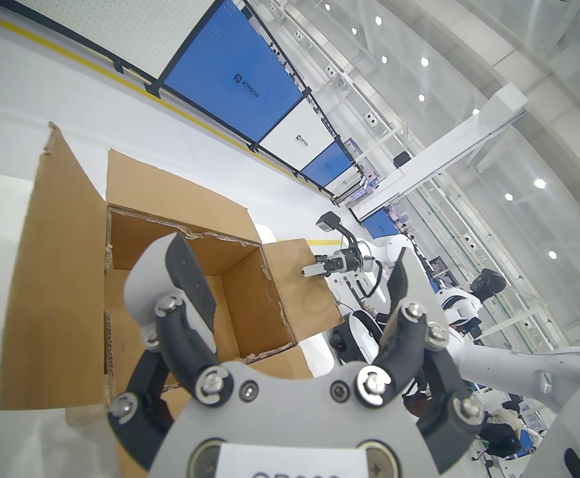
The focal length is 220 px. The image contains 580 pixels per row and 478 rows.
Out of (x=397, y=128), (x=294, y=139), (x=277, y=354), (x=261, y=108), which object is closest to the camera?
(x=277, y=354)

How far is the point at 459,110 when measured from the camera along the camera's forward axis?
15.938 feet

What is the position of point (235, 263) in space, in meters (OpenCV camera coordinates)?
(-0.139, 0.059, 0.525)

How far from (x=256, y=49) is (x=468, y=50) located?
466.2 centimetres

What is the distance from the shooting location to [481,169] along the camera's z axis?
18.082 ft

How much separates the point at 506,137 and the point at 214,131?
6.139 meters

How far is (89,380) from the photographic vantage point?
17.6cm

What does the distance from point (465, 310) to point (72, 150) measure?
2.674m

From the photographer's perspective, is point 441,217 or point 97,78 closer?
point 97,78

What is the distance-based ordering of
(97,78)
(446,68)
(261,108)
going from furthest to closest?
(446,68) > (261,108) > (97,78)

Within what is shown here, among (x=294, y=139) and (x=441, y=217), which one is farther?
(x=441, y=217)

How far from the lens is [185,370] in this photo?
0.066 meters

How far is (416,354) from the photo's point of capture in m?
0.070

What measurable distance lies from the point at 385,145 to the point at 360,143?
2.356 feet

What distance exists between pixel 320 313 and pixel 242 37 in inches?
100.66

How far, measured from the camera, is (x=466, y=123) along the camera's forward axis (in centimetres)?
427.4

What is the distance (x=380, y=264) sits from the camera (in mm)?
498

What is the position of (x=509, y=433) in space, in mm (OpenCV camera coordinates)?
(3383, 3048, 2869)

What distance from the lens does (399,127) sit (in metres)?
5.724

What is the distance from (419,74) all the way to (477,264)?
206.36 inches

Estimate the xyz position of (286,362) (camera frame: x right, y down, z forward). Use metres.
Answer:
(-0.011, 0.211, 0.365)

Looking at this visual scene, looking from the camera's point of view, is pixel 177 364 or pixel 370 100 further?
pixel 370 100

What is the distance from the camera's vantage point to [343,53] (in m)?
5.690
